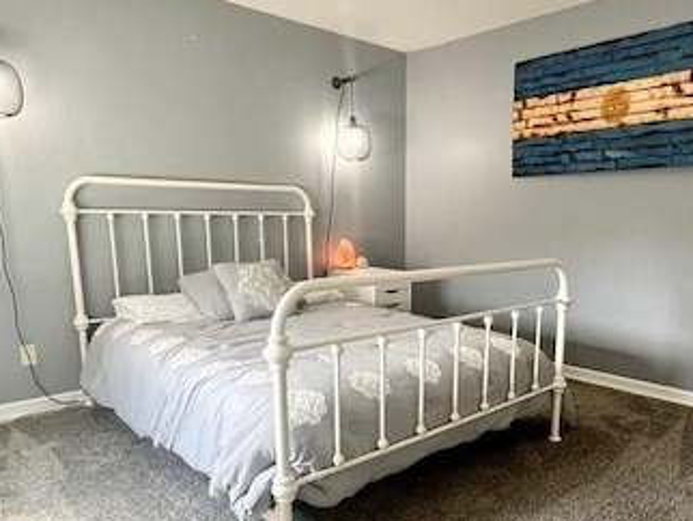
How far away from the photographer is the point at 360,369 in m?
1.92

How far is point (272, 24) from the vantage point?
12.1 ft

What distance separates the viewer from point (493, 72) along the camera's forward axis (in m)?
3.79

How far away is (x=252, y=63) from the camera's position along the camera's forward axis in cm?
363

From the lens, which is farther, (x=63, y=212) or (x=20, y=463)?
(x=63, y=212)

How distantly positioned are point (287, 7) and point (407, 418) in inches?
107

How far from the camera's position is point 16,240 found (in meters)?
2.94

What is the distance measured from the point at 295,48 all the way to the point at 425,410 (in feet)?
8.92

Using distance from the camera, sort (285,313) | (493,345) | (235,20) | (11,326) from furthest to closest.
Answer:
(235,20), (11,326), (493,345), (285,313)

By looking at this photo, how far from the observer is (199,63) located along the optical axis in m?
3.44

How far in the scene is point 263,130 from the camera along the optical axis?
3688mm

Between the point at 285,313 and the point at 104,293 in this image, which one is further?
the point at 104,293

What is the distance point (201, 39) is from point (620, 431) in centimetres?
311

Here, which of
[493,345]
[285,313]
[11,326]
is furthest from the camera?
[11,326]

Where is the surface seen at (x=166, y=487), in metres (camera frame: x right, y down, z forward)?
(-0.69, 0.89, 2.15)

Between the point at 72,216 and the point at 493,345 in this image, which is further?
the point at 72,216

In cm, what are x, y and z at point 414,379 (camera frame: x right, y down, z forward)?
(25, 43, 193)

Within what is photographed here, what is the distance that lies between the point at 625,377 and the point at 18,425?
129 inches

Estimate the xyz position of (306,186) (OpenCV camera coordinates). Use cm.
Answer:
(-24, -48, 389)

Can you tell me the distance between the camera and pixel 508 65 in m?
3.69

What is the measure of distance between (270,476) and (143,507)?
0.73 metres

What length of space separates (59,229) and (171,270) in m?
0.58

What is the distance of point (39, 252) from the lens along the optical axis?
2997 mm
